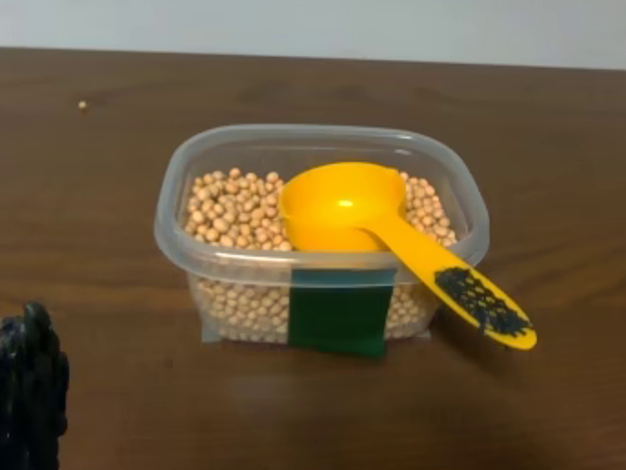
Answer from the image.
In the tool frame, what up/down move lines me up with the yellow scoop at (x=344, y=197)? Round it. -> down: 8 cm
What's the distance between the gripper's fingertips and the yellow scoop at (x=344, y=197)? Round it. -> 21 cm
